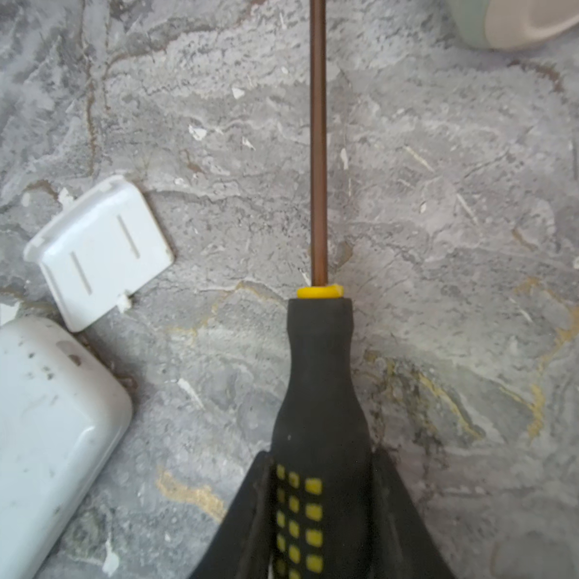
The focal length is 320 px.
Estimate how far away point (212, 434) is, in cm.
11.2
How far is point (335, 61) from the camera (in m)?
0.108
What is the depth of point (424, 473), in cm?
9.9
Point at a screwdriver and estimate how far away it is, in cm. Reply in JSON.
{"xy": [319, 350], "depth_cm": 8.3}
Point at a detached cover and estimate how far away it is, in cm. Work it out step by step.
Location: (99, 250)
Opposite edges: (48, 286), (155, 218)
Span in pixels = sqrt((155 - 48)**2 + (286 - 218)**2) = 127 px
Real span ~ 5.0 cm
Depth = focal length * real span / span in pixels = 320 * 5.0 / 127 = 12.6 cm
